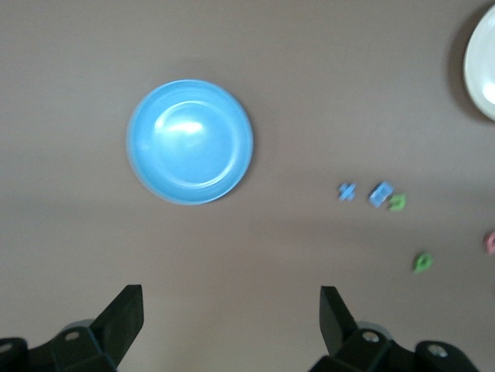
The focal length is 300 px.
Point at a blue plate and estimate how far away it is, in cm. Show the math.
Position in the image: (189, 135)
Edges: (127, 142), (252, 142)
Size in pixels = 252 − 127 = 125 px
Physical size ≈ 20.3 cm
Depth = focal length × physical size ÷ size in pixels = 300 × 20.3 ÷ 125 = 48.7 cm
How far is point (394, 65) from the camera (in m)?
0.489
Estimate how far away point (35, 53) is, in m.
0.485
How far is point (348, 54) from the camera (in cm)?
48.6
